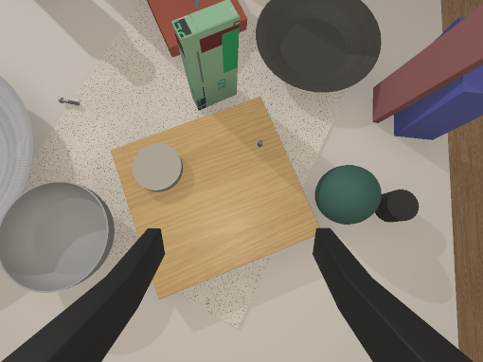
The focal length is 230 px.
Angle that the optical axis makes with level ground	75 degrees
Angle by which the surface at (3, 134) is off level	19 degrees
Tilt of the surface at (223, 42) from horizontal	90 degrees
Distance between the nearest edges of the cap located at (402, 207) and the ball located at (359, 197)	16 mm
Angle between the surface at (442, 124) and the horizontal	90 degrees
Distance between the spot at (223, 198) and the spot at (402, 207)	176 mm
